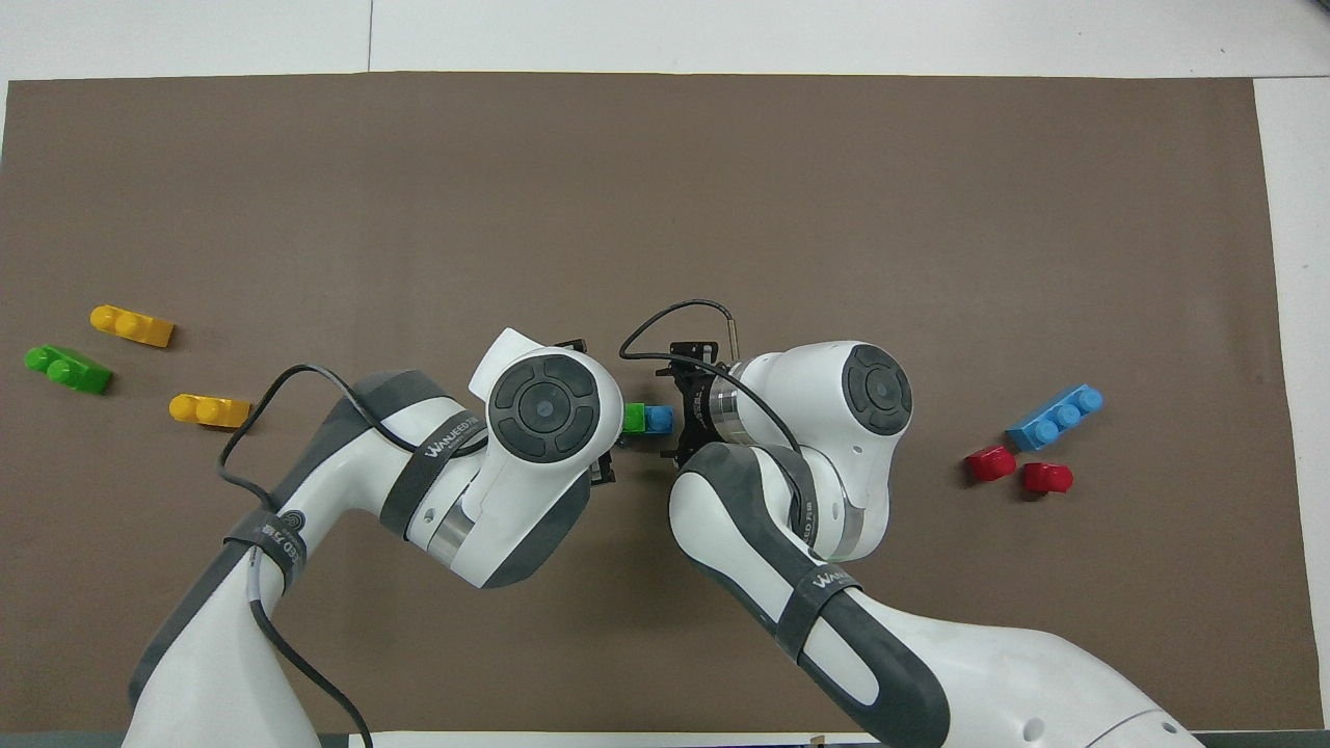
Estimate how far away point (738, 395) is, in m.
0.61
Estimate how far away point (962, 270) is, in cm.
87.5
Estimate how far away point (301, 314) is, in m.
0.87
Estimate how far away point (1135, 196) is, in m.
0.88
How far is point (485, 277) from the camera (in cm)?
87.6
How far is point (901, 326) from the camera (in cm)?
86.5
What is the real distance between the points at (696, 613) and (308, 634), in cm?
44.6
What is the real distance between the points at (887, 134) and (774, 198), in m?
0.17
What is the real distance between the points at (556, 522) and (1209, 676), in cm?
81.2
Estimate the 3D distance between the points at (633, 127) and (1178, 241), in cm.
68.8
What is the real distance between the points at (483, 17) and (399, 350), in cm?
44.2
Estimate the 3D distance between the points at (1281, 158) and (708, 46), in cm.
72.7
